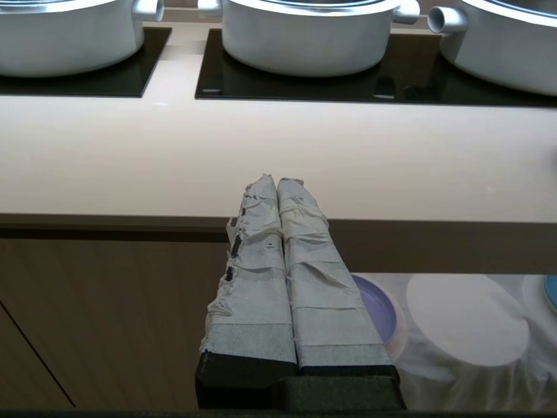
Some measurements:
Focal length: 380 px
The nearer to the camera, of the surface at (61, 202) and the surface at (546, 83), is the surface at (61, 202).
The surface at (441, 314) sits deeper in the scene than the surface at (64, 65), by 9.2 inches.
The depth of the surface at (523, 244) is 17.6 inches.
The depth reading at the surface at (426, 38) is 32.8 inches.
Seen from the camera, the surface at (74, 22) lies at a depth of 21.4 inches.
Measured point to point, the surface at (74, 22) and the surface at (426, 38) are 27.2 inches apart.
